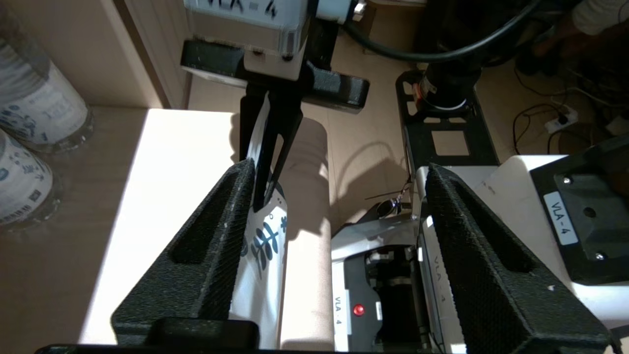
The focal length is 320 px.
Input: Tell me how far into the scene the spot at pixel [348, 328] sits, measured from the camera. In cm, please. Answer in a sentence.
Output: The estimated depth of the spot at pixel [348, 328] from the camera is 74.5 centimetres.
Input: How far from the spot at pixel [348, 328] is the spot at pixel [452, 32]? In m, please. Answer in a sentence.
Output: The 3D distance between the spot at pixel [452, 32] and the spot at pixel [348, 328] comes to 0.639 metres.
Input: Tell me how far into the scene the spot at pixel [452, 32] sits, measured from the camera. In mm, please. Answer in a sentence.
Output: From the lens, the spot at pixel [452, 32] is about 464 millimetres away.
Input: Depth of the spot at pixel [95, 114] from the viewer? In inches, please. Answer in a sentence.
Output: Measured from the camera, the spot at pixel [95, 114] is 14.1 inches away.
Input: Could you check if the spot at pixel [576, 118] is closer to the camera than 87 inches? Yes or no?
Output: Yes.
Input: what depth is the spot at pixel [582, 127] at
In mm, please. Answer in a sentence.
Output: Relative to the camera, the spot at pixel [582, 127] sits at a depth of 1478 millimetres.
